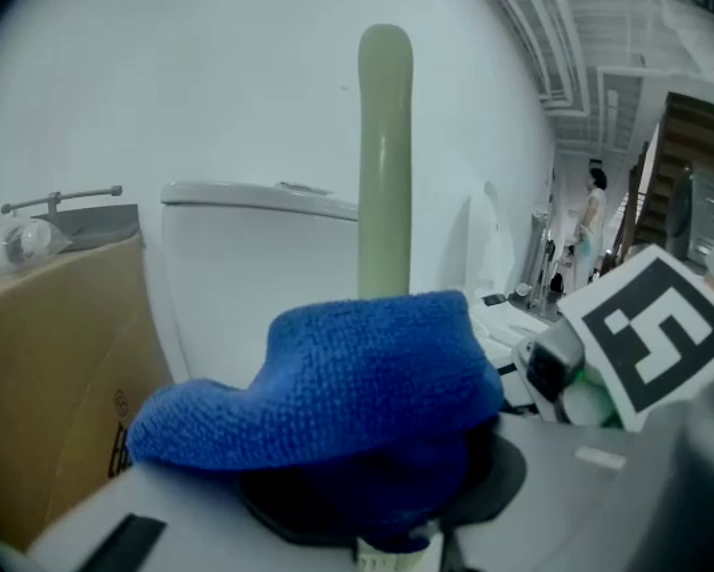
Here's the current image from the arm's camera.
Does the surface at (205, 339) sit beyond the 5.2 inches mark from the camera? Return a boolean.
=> True
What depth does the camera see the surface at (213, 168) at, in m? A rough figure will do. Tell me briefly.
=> The estimated depth of the surface at (213, 168) from the camera is 0.33 metres.
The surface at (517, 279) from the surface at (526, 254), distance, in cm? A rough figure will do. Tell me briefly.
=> The surface at (526, 254) lies at a distance from the surface at (517, 279) of about 32 centimetres.
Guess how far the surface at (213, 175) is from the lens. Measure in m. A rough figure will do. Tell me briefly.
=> The surface at (213, 175) lies at roughly 0.34 metres from the camera.
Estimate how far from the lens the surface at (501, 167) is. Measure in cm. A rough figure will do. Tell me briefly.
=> From the lens, the surface at (501, 167) is about 95 centimetres away.
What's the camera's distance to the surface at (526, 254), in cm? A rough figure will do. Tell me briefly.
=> The surface at (526, 254) sits 171 centimetres from the camera.
